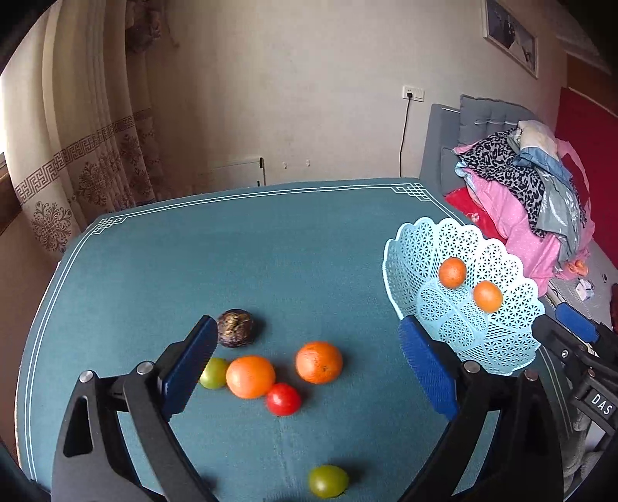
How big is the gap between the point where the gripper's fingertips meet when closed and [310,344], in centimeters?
7.1

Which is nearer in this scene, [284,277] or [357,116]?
[284,277]

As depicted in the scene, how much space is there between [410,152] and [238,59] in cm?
124.3

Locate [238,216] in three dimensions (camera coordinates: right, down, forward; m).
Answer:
(-0.111, -0.061, 0.376)

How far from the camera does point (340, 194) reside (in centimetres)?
43.5

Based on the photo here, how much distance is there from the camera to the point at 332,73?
1.021m

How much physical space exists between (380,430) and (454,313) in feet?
0.512

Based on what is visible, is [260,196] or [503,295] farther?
[260,196]

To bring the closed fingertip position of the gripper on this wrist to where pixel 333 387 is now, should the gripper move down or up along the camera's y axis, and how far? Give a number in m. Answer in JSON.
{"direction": "down", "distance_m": 0.085}

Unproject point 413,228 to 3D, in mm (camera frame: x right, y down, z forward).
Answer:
(130, -32, 269)

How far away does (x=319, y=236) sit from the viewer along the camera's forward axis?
0.342 m

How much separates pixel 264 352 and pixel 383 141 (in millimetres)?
1500

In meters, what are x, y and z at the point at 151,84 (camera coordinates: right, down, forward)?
(-0.808, -0.884, 0.803)

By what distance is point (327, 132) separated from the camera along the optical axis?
1.253m

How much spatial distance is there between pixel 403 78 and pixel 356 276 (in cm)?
146.3

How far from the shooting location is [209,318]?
0.100 m

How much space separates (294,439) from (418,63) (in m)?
1.745

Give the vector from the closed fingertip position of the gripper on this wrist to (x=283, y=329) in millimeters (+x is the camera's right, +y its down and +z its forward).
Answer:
(-23, 41, 101)

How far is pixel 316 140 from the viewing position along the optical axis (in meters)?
1.276

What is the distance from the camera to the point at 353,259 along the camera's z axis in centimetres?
30.8

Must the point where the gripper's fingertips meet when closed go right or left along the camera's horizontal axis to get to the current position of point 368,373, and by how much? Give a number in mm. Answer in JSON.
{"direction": "right", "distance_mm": 58}

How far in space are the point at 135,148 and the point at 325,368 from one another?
1.034 metres

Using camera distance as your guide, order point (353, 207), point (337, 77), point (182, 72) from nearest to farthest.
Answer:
point (353, 207) < point (182, 72) < point (337, 77)

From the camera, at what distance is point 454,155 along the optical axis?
3.976 ft

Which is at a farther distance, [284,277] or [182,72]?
[182,72]

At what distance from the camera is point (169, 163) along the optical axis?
1.137 metres

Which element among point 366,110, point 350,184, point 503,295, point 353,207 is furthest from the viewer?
point 366,110
